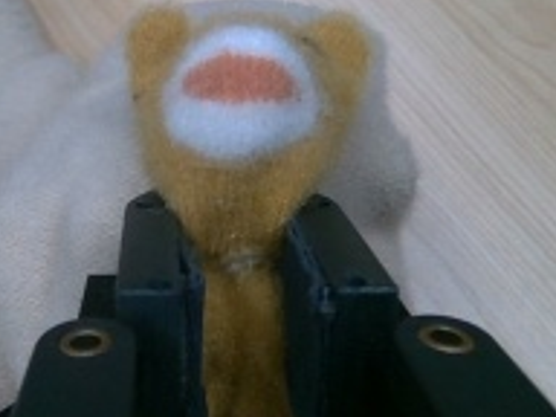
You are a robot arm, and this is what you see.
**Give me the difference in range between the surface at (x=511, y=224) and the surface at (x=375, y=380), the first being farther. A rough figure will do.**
0.17 meters.

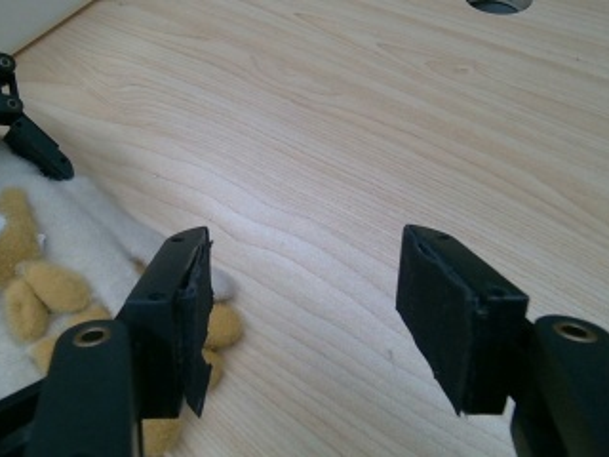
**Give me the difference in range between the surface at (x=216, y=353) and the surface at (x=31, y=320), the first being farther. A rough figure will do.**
0.03 meters.

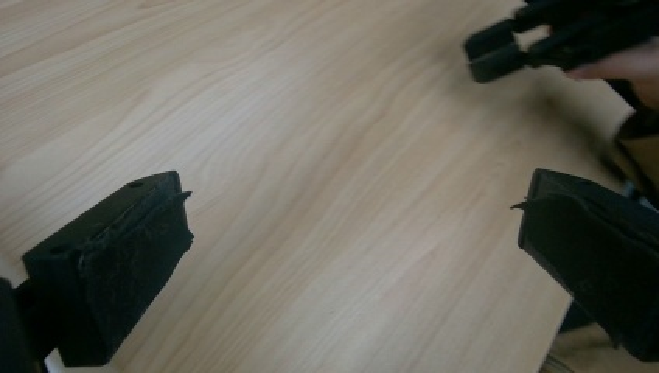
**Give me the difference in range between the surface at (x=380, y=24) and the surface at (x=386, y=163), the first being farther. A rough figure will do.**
0.05 meters.

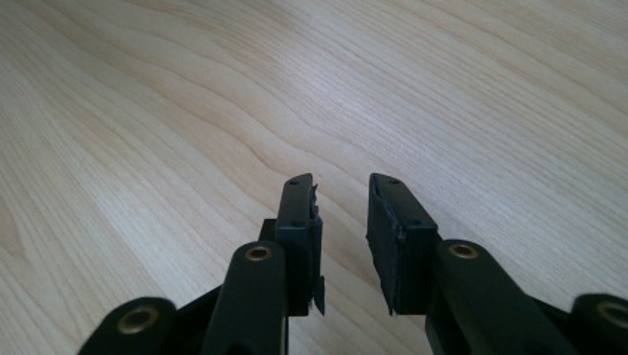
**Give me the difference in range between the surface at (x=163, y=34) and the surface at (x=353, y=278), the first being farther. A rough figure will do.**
0.05 meters.

